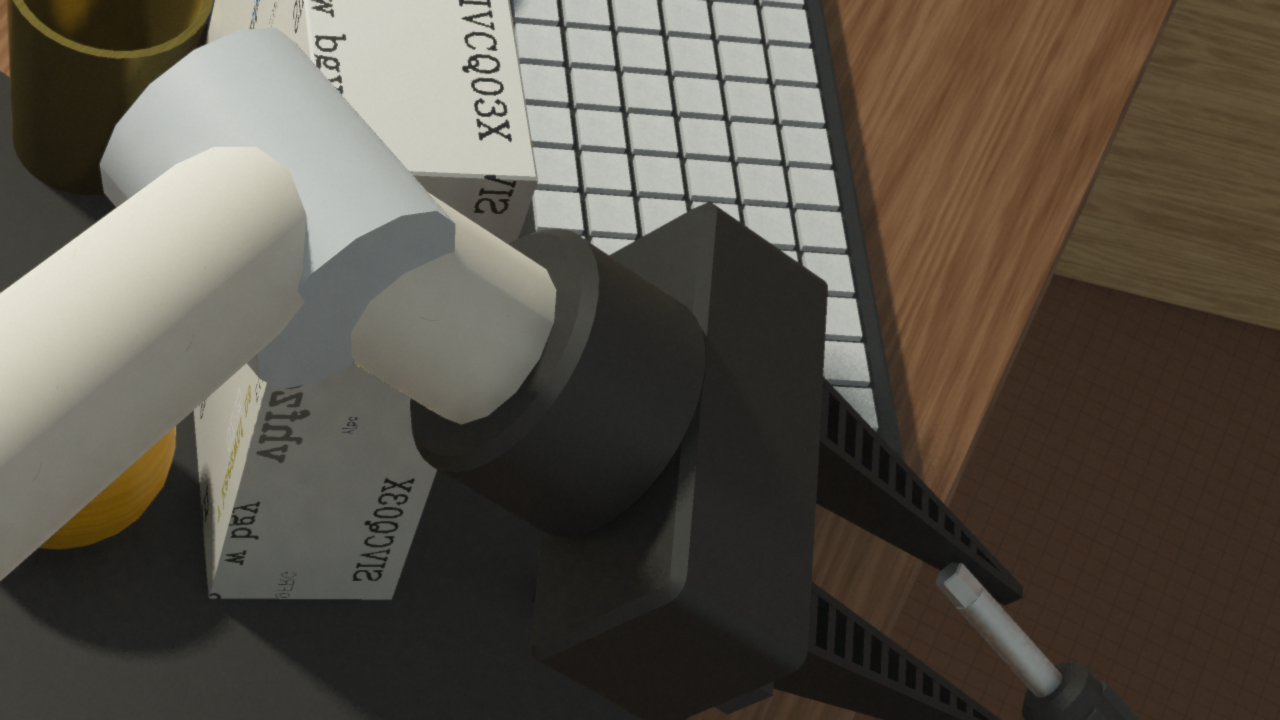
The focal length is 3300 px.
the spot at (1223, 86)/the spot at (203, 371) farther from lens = The spot at (1223, 86)
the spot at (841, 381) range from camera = 112.0 cm
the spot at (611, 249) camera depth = 112.8 cm
